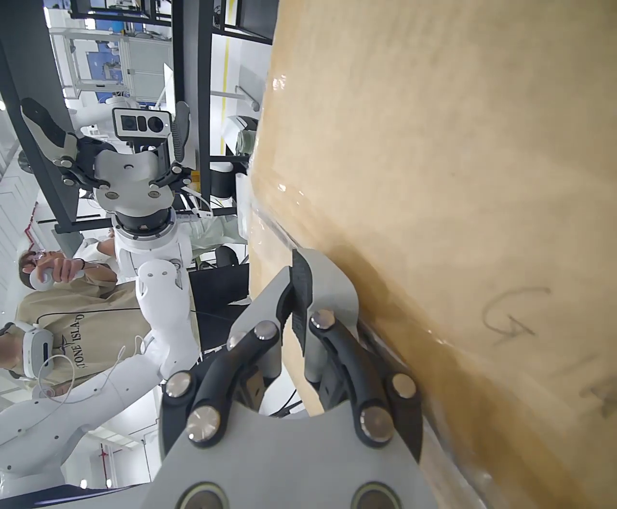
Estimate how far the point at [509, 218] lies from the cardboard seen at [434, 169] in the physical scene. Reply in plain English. In the real scene, the cardboard seen at [434, 169] and the point at [509, 218] are separated by 0.9 inches, point to point.
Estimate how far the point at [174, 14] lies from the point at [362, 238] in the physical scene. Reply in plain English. In the real scene, the point at [362, 238] and the point at [174, 14] are separated by 33.9 inches, point to point.
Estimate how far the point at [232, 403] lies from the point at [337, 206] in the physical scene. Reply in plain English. In the real scene, the point at [337, 206] and the point at [232, 403] are separated by 3.3 inches, point to point.
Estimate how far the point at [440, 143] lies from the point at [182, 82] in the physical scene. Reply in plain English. In the real scene, the point at [182, 82] and the point at [440, 143] are separated by 34.6 inches, point to point.
